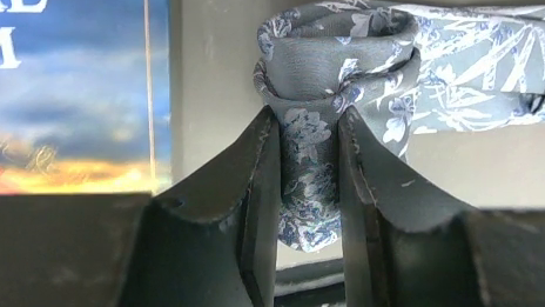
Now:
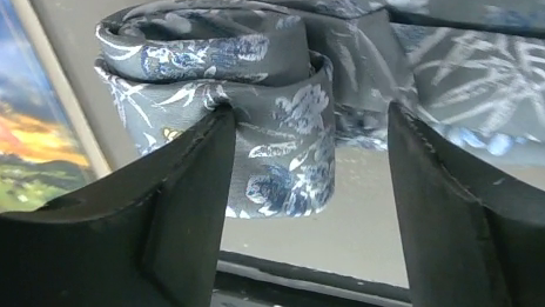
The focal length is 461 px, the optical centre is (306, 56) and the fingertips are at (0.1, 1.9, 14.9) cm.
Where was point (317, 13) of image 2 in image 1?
[542, 20]
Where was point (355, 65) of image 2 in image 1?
out of view
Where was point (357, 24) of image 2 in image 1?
out of view
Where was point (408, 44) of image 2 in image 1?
out of view
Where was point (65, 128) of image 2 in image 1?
[158, 166]
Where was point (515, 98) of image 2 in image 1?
out of view
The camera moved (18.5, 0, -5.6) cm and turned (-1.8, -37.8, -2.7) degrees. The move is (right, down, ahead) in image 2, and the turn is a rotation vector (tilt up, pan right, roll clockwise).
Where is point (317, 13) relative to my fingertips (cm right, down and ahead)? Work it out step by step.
In image 1: (542, 20)
Lens distortion: small
Without the rotation = (542, 20) rotated by (1.8, 37.8, 2.7) degrees = (1300, -7)
Disparity in x = 1300 - 317 = 983 px
Pixels from centre = 1300 - 306 = 994 px
Depth = (focal length * move right - pixels from centre * move ahead) / disparity = (461 * 18.5 - 994 * (-5.6)) / 983 = (8528.5 - (-5566.4)) / 983 = 14094.9 / 983 = 14.3 cm
Right of the camera = (x - centre x) * depth / focal length = (317 - 306) * 14.3 / 461 = 0.3 cm
Down from the camera = (y - centre y) * depth / focal length = (13 - 56) * 14.3 / 461 = -1.3 cm
Offset = (right, down, depth) - fingertips = (0.3, -1.3, 14.3) - (0.1, 1.9, 14.9) = (0.2, -3.2, -0.6) cm
Would closing now pinch that exact spot? no
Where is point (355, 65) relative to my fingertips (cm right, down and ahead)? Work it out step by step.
In image 1: out of view, so can't triangulate
Depth ≈ 14.8 cm
Right of the camera = (x - centre x) * depth / focal length = (355 - 306) * 14.8 / 461 = 1.6 cm
Down from the camera = (y - centre y) * depth / focal length = (65 - 56) * 14.8 / 461 = 0.3 cm
Offset = (right, down, depth) - fingertips = (1.6, 0.3, 14.8) - (0.1, 1.9, 14.9) = (1.5, -1.6, -0.1) cm
Would closing now pinch that exact spot? maybe
